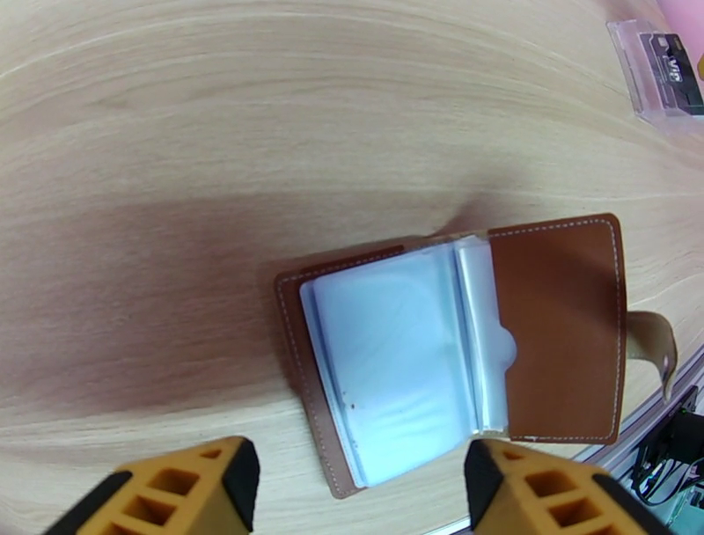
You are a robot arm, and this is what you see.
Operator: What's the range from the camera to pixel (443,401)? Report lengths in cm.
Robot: 15.6 centimeters
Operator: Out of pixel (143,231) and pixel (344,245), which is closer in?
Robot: pixel (143,231)
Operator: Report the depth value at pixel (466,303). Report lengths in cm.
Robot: 15.8 centimeters
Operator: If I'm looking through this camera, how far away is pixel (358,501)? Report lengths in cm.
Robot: 15.7 centimeters
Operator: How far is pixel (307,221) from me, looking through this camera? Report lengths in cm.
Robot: 14.5 centimeters
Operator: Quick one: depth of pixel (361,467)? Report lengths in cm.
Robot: 14.4 centimeters
